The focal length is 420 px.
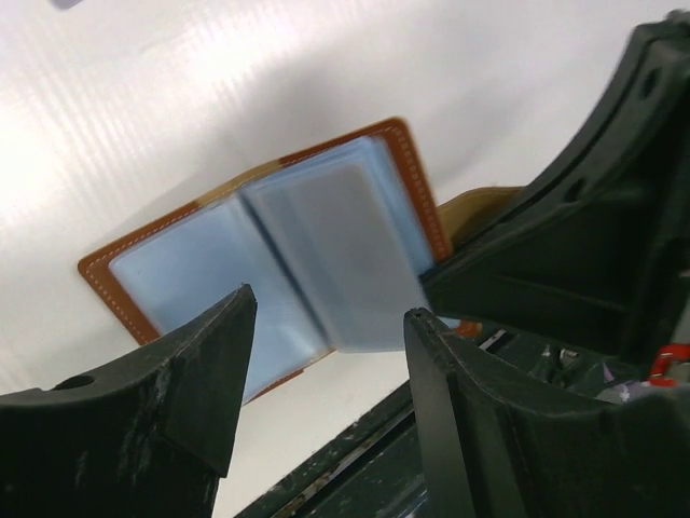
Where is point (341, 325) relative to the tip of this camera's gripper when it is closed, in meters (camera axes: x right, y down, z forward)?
(0.003, 0.010, 0.048)

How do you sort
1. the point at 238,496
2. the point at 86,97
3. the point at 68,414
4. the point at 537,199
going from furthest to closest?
the point at 238,496
the point at 86,97
the point at 537,199
the point at 68,414

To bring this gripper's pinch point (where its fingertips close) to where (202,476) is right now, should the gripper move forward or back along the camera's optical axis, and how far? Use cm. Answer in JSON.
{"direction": "back", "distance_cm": 5.1}

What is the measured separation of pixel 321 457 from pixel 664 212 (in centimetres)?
23.0

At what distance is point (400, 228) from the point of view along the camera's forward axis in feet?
0.538

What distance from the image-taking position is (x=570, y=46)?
1.008 feet

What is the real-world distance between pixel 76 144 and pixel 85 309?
0.229 feet

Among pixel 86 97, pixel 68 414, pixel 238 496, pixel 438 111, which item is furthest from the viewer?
pixel 438 111

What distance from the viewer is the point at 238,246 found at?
0.184 m

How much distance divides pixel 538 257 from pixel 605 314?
0.106 ft

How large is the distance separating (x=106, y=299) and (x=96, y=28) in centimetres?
11.1

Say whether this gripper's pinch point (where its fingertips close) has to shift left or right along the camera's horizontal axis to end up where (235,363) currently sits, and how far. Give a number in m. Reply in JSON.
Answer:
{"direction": "left", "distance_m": 0.028}

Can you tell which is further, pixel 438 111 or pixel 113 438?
pixel 438 111

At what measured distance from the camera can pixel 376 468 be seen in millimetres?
287

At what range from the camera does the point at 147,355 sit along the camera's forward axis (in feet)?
0.311

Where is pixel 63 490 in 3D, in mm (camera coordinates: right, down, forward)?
(-37, 30, 55)

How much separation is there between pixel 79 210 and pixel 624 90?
7.99 inches

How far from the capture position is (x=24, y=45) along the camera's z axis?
158 mm

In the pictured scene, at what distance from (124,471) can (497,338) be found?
12.32 inches

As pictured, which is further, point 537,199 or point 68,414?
point 537,199

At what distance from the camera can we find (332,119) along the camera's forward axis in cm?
22.4

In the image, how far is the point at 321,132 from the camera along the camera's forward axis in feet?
0.731

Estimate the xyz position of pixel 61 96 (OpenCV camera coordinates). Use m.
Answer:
(-0.114, -0.067, 0.166)

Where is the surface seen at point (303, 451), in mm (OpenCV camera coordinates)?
(-27, 112, 252)

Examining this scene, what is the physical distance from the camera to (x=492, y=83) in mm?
275

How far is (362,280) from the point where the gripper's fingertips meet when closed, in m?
0.034

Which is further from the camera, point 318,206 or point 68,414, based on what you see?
point 318,206
